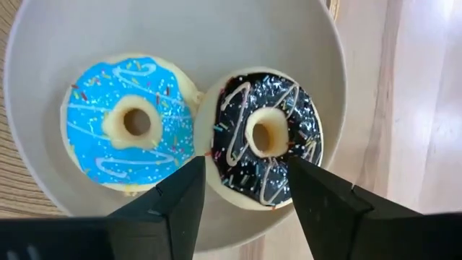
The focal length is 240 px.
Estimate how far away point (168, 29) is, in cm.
15.4
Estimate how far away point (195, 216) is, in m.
0.085
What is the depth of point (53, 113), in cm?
14.0
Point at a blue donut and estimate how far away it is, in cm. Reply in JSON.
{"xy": [132, 165], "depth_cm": 13.4}
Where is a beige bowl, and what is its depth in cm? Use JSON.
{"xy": [217, 36], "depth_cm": 15.9}
